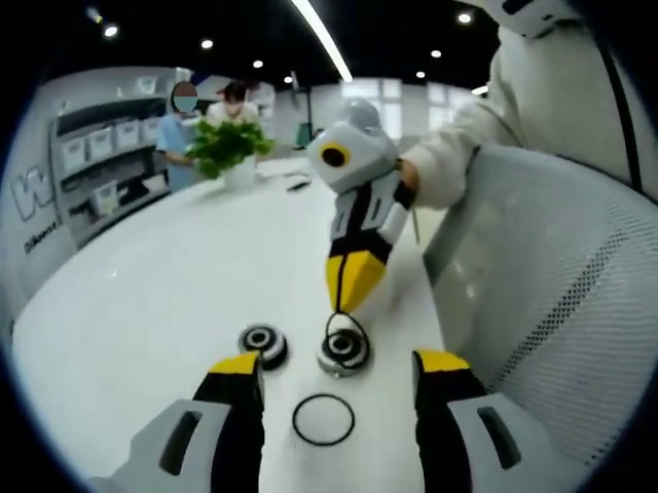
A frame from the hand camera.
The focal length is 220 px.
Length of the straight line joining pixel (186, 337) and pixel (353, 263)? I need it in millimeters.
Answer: 191 millimeters
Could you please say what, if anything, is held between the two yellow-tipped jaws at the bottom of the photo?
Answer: Nothing appears to be held between those two jaws, which are open and apart.
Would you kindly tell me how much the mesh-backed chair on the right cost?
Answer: I'm sorry, but the chair's price can't be determined from this photo.
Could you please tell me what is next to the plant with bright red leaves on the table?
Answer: The plant's leaves are actually green, and two people are near it in the background.
